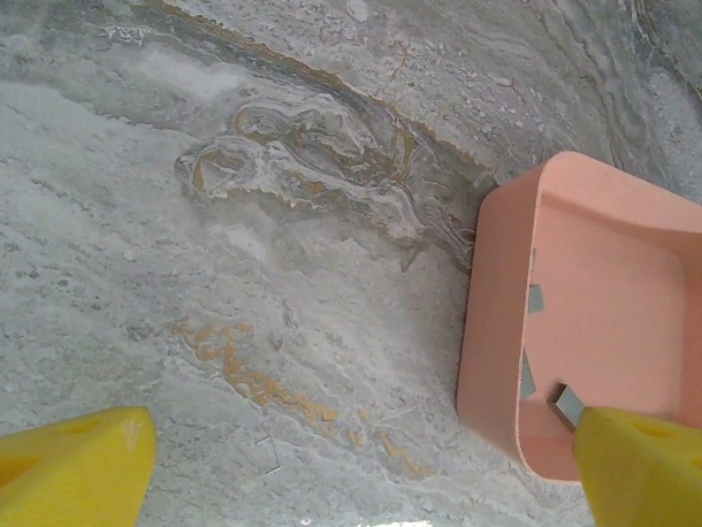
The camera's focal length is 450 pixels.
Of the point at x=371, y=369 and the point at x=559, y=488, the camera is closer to the point at x=371, y=369.
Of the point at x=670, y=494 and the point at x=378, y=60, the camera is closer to the point at x=670, y=494.
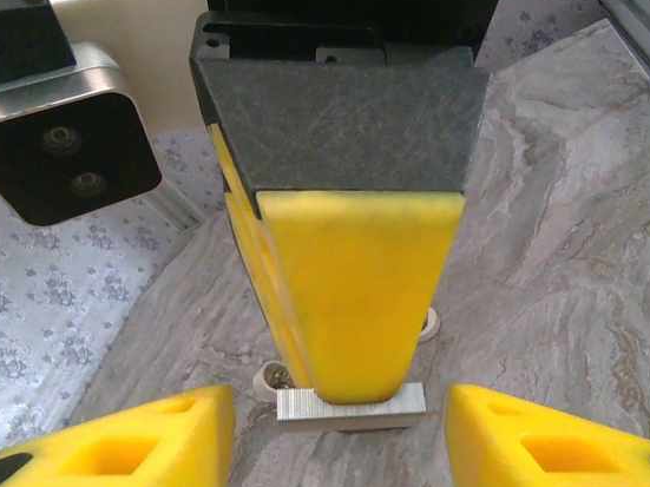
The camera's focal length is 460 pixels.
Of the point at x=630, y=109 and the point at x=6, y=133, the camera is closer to the point at x=6, y=133.
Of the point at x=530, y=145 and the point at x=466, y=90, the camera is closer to the point at x=466, y=90.
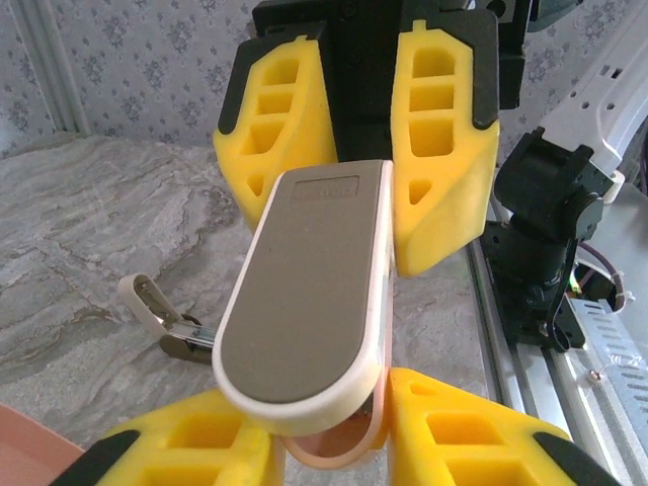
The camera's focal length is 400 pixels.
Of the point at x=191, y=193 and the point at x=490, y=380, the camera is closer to the point at x=490, y=380.
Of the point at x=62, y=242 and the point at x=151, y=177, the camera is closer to the point at x=62, y=242.
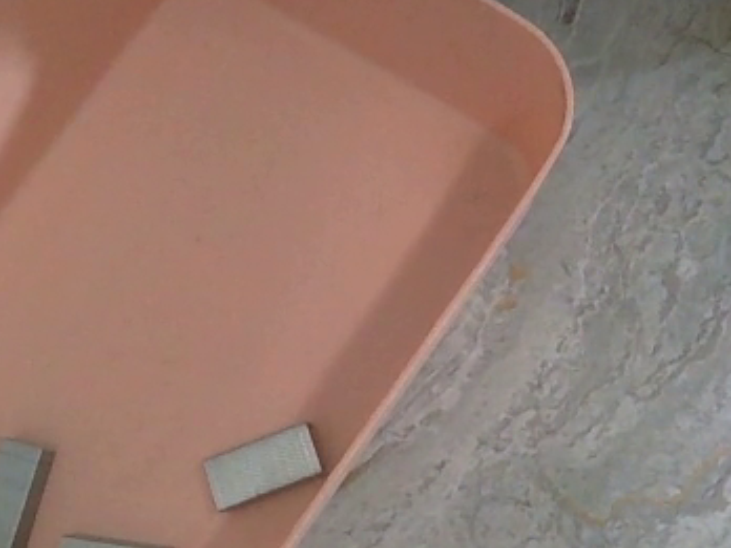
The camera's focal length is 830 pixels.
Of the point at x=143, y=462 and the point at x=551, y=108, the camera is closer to the point at x=551, y=108.
